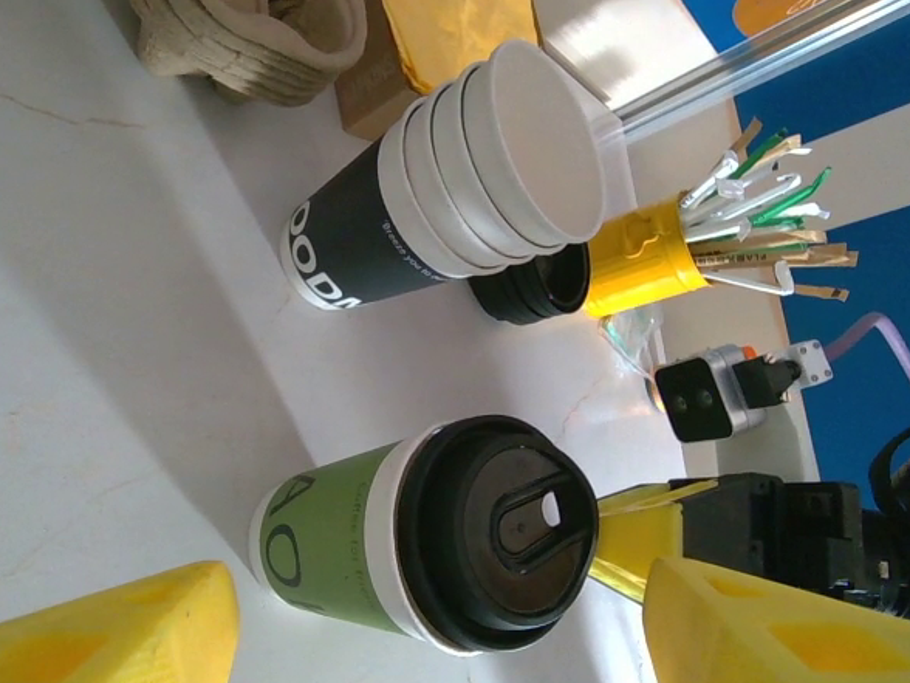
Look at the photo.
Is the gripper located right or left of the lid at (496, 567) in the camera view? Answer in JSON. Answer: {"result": "left"}
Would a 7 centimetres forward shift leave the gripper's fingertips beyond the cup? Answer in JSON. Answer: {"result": false}
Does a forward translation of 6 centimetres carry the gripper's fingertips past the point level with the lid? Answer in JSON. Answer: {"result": false}
